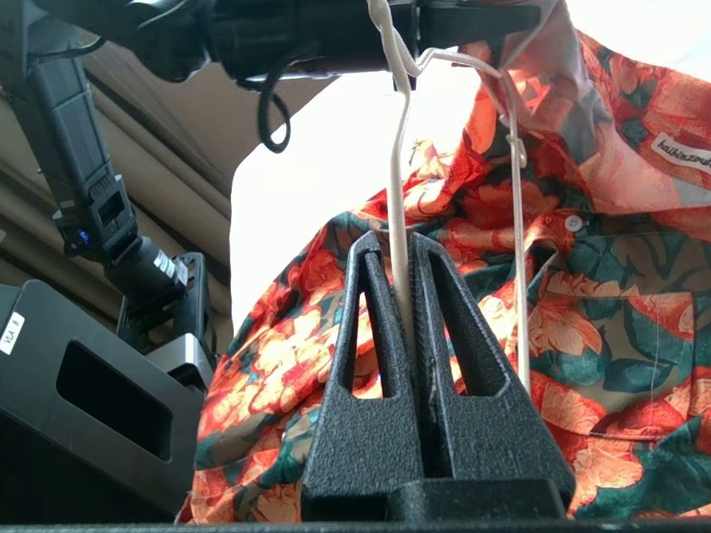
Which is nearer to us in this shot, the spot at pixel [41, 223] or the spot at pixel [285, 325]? the spot at pixel [285, 325]
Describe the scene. A black gripper is in front of a colorful floral garment, mostly red-orange and dark green, with white cord running down over it. Another black robot arm reaches in from the left and across the top. The background is bright white on one side and shadowed brown on the other.
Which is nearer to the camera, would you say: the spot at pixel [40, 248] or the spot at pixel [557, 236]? the spot at pixel [557, 236]
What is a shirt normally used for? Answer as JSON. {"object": "shirt", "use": "worn to cover the upper body"}
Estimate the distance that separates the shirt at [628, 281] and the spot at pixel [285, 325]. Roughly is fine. roughly 13 inches
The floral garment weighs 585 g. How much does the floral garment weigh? The floral garment weighs 585 g.
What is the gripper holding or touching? The gripper has a white cord between its fingers.
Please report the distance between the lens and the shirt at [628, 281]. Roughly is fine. roughly 13 inches
